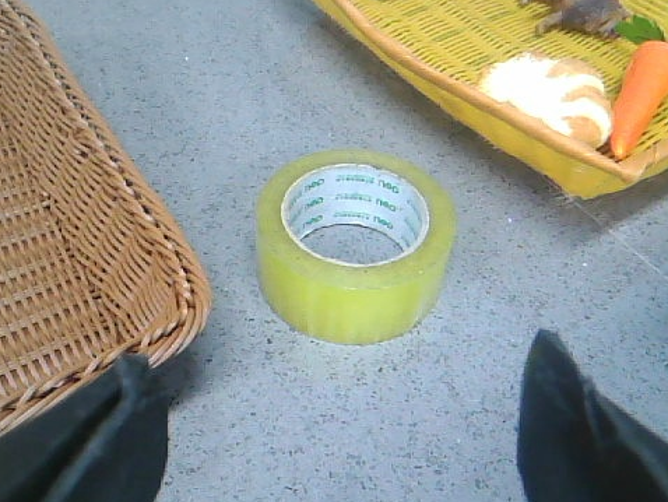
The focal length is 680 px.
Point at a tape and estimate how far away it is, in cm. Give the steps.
Location: (337, 301)
Opposite edges: (257, 246), (450, 246)
Size in the image = 450 − 257 = 193 px
Actual size ≈ 10.2 cm
Distance from the camera = focal length × actual size / size in the image = 680 × 10.2 / 193 = 35.9 cm
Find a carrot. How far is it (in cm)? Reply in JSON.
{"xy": [657, 66], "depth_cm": 50.3}
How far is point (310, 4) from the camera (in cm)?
62.6
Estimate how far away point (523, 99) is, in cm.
47.2
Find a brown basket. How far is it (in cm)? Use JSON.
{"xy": [55, 266], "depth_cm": 37.9}
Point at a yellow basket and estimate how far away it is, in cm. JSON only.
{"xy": [436, 35], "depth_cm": 59.3}
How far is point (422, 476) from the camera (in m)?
0.33
